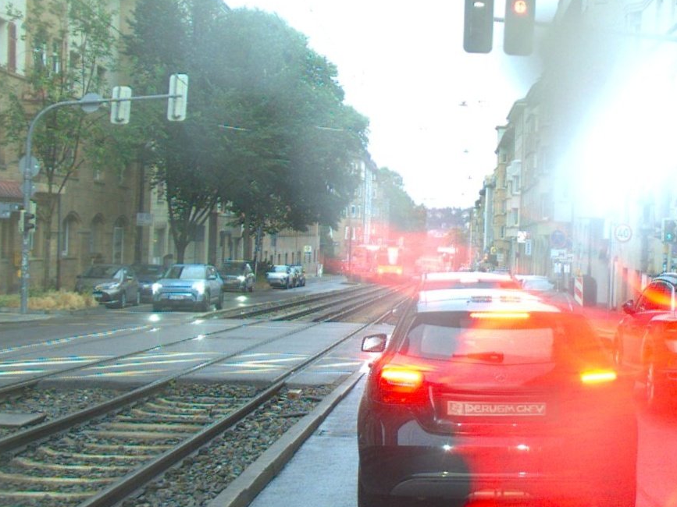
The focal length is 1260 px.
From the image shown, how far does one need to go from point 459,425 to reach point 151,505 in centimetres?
240

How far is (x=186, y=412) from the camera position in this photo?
15.1 metres

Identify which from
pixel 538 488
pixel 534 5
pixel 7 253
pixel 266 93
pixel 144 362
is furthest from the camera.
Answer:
pixel 266 93

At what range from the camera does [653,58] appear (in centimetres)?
4370

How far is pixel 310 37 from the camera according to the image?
80.2 m

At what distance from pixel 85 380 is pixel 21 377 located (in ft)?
2.90

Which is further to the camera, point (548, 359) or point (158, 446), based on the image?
point (158, 446)

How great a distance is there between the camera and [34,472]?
1050 centimetres

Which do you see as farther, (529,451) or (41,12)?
(41,12)

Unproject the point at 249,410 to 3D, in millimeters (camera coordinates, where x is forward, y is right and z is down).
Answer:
(14258, -978, 1670)

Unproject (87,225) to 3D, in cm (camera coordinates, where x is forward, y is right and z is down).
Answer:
(5691, -1087, -115)

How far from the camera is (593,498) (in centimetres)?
742

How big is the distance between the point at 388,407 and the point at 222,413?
751 cm

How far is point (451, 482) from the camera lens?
24.4 ft

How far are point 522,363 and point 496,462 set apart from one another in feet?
1.90

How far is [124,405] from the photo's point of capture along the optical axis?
48.7ft

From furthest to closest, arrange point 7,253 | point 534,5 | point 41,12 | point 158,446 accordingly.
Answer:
point 7,253 → point 41,12 → point 534,5 → point 158,446

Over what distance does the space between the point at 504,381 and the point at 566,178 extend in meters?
65.7

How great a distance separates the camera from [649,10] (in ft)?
151

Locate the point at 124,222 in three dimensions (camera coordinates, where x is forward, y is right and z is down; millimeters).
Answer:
(64274, -10502, -1429)

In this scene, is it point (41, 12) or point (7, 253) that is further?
point (7, 253)

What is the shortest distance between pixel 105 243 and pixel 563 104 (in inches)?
1085

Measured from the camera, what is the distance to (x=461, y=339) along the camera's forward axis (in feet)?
24.9
